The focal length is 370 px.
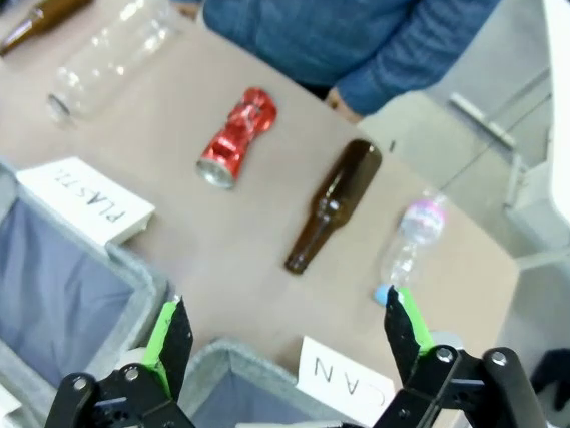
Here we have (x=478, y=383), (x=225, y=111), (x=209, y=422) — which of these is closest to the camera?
(x=478, y=383)

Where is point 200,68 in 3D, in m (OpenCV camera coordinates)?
(-0.113, -0.199, 0.465)

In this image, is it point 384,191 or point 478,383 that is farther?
point 384,191

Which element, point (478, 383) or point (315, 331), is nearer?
point (478, 383)

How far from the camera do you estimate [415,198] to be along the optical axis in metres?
0.437

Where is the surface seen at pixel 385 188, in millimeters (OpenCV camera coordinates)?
(123, -31, 438)

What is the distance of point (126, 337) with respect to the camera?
34.5 centimetres

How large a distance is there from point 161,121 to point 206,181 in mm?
106

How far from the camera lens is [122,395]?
87 mm

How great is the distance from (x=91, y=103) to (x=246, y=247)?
0.299m

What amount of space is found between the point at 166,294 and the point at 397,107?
1388mm

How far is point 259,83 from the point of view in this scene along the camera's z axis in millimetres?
466

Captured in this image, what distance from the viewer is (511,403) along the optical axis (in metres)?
0.071

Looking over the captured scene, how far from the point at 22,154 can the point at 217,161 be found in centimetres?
28.3

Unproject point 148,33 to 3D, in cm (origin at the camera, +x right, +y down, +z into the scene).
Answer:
(-20.3, -27.5, 48.3)

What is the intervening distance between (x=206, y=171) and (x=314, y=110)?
0.530ft

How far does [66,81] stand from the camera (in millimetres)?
453

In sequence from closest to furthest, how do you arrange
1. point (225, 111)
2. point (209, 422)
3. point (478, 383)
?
1. point (478, 383)
2. point (209, 422)
3. point (225, 111)

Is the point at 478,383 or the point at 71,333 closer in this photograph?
the point at 478,383

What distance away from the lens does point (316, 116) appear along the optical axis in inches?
18.07

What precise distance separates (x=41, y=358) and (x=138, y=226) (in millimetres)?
196

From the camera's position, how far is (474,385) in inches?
3.46

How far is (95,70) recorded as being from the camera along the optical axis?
0.460 metres
